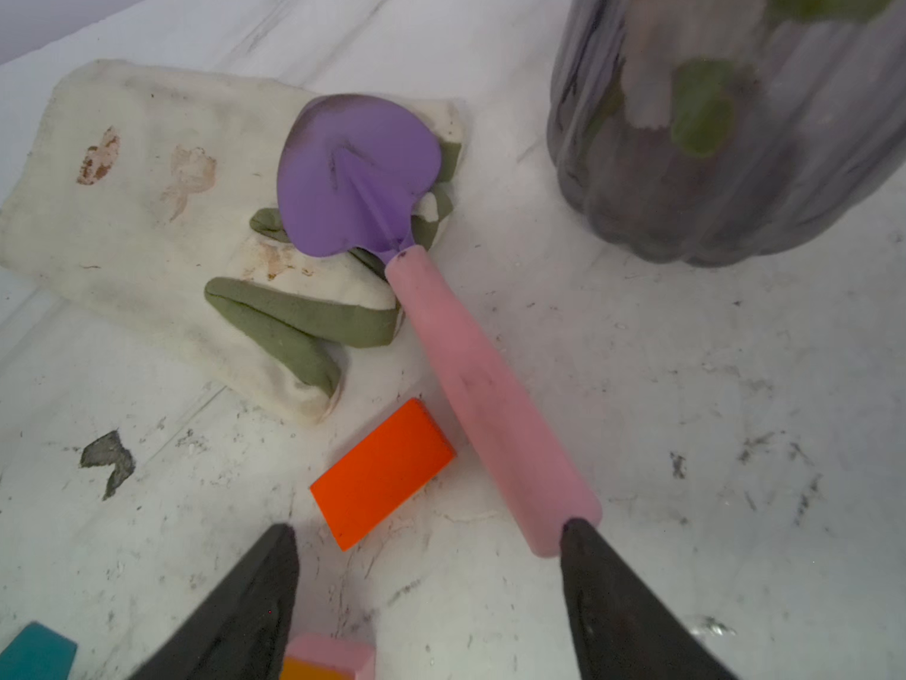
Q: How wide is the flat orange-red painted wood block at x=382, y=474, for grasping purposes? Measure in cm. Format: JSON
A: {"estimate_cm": 2.5}
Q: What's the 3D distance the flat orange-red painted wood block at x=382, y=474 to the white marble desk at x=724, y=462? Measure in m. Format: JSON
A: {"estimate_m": 0.114}
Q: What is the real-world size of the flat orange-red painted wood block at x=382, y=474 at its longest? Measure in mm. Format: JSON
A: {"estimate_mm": 51}
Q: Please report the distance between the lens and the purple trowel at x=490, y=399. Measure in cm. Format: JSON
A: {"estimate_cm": 12.5}
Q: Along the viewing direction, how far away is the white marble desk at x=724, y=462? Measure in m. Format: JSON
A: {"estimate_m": 0.130}
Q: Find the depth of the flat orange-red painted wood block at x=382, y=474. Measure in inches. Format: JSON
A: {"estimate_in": 5.6}
